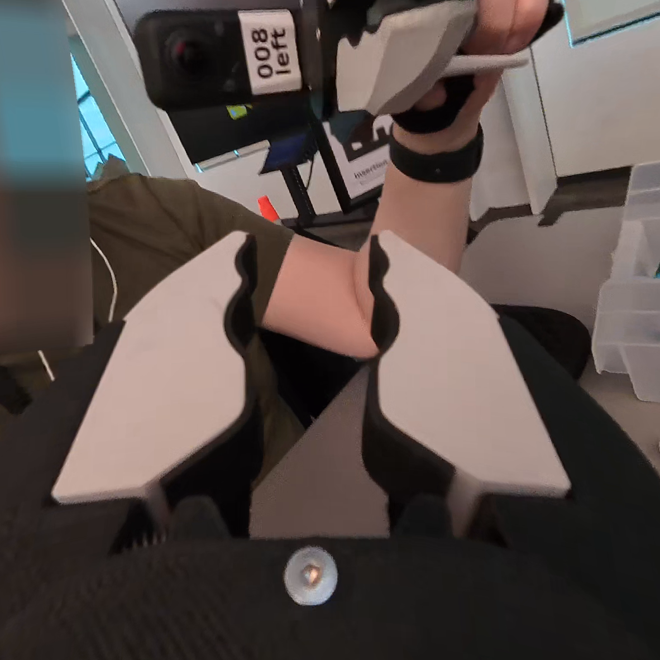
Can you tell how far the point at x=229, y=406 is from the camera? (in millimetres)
77 millimetres
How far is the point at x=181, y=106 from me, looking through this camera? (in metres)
0.205 metres
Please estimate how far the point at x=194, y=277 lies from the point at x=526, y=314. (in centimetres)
38.1 centimetres
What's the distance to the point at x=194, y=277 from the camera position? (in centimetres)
10.4 centimetres
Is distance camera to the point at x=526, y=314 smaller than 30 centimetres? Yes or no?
no
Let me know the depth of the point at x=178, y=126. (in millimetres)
2303 millimetres
